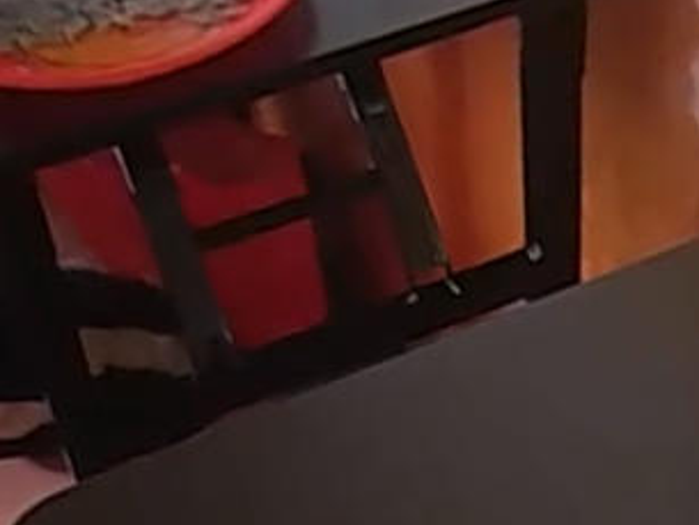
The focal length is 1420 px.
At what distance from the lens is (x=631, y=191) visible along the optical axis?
1.029 m

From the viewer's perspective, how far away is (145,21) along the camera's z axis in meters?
0.853

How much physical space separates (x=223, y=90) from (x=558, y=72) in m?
0.233

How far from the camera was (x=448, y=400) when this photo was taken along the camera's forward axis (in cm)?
63.0

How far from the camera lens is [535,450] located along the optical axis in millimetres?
654

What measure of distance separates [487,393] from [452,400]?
1.7cm

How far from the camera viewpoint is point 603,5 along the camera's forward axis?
888mm

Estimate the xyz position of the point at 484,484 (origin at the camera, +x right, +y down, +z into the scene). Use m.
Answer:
(0.064, 0.104, 0.658)

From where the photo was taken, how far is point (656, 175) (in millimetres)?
1020

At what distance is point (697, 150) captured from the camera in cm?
100.8

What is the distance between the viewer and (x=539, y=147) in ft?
3.227

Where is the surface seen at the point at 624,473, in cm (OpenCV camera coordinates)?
(13.1, 10.0, 66.2)

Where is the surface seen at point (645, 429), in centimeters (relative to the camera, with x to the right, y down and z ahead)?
(13.8, 7.8, 65.1)

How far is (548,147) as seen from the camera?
3.230 feet

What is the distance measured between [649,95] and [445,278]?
0.190 m
